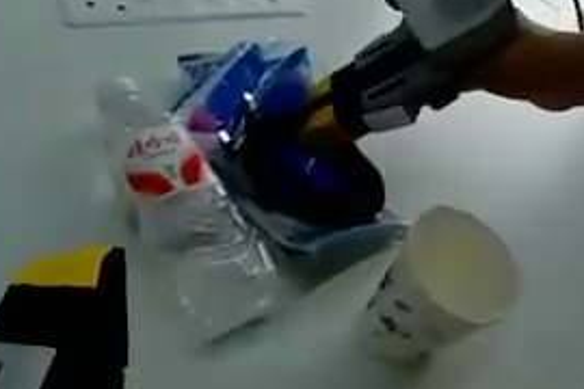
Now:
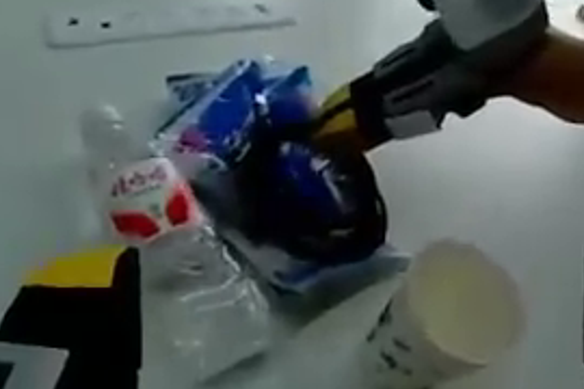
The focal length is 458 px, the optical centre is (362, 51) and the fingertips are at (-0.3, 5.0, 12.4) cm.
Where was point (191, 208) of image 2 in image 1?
[204, 170]
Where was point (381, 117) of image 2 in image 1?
[360, 112]
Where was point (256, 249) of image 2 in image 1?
[264, 214]
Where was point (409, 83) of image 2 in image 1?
[382, 80]
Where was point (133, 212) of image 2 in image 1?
[148, 173]
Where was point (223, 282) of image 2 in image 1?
[234, 239]
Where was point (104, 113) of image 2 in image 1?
[121, 84]
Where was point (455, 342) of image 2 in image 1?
[455, 302]
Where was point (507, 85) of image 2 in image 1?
[474, 79]
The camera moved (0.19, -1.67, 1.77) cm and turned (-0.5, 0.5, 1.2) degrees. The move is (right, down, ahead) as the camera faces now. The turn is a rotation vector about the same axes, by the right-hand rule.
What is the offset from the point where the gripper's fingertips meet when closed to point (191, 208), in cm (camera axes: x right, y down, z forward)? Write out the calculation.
In image 1: (204, 170)
Lens distortion: too large to triangulate
Estimated depth ≈ 21.7 cm
Right of the camera ≈ -8.9 cm
Down from the camera ≈ 8.2 cm
From the fingertips = (right, down, depth) - fingertips = (-8.9, 8.2, 21.7) - (-0.3, 5.0, 12.4) = (-8.6, 3.2, 9.3) cm
If I closed now, would that point be between the fingertips? no
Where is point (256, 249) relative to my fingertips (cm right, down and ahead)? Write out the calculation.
In image 1: (264, 214)
Lens distortion: too large to triangulate
Estimated depth ≈ 24.8 cm
Right of the camera ≈ -6.3 cm
Down from the camera ≈ 11.7 cm
From the fingertips = (right, down, depth) - fingertips = (-6.3, 11.7, 24.8) - (-0.3, 5.0, 12.4) = (-6.0, 6.7, 12.4) cm
If I closed now, would that point be between the fingertips? no
